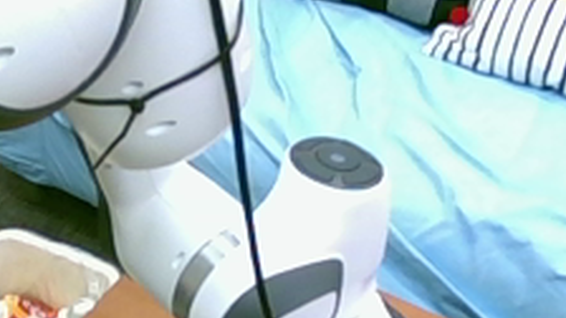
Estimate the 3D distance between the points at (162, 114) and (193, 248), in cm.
21.8
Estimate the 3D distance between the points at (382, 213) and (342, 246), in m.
0.04
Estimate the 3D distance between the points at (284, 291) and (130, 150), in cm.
20.2
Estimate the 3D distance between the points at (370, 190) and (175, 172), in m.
0.14
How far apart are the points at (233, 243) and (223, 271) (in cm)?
2.2
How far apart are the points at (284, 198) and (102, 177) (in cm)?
12.6
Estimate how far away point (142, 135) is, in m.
0.50
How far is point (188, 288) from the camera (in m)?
0.70
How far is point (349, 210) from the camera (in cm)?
69.1
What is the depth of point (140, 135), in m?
0.50
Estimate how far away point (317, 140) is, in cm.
72.0
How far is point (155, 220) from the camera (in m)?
0.72
